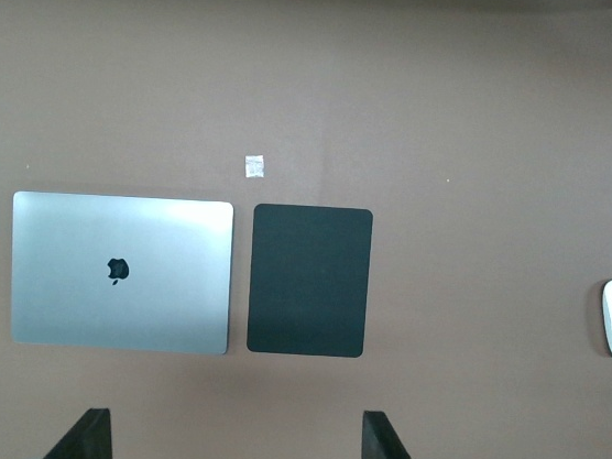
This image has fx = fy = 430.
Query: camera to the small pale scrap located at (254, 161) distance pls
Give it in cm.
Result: Roughly 58.2 cm.
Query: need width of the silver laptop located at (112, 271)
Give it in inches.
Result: Roughly 8.2 in.
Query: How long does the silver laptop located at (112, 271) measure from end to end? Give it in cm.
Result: Maybe 30.5 cm.
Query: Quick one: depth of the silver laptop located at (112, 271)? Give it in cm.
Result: Depth: 58.8 cm.
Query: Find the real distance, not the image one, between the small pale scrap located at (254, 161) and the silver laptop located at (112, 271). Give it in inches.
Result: They're about 9.7 in apart.
